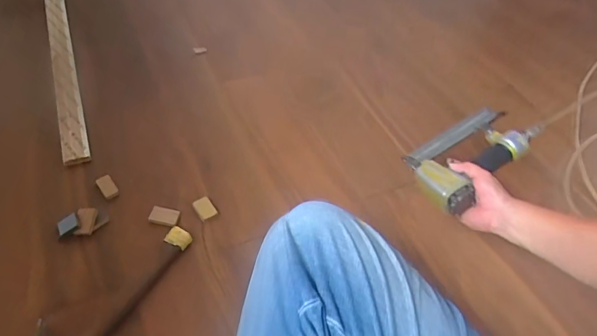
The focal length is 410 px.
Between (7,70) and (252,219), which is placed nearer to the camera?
(252,219)

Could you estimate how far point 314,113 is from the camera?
118.5 cm

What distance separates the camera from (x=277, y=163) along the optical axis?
2.770 ft

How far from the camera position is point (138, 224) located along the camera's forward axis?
0.716 meters

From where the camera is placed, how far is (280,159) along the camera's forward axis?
2.778 ft

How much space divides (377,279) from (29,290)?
53.7 centimetres

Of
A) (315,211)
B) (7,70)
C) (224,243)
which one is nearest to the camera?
(315,211)

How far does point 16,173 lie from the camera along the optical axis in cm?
78.6

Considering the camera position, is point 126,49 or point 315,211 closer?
point 315,211

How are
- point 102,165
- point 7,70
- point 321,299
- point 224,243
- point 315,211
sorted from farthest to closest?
point 7,70 > point 102,165 > point 224,243 > point 315,211 > point 321,299

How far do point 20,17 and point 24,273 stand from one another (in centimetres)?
73.9

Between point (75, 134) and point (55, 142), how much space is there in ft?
0.142

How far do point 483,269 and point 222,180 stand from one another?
1.680 feet

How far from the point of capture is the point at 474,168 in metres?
0.685

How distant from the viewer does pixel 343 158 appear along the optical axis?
2.890 ft

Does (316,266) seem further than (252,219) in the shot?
No

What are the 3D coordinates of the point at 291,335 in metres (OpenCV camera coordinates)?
(-0.007, 0.183, 0.443)

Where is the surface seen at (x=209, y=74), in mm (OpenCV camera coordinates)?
(-231, -241, 1047)

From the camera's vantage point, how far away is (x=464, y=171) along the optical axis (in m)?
0.692

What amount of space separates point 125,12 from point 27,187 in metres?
0.739

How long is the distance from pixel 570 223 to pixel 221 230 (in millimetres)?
537

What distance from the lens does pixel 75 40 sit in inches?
42.56

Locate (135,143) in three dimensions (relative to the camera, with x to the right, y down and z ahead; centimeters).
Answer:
(-33.7, -5.1, 83.9)
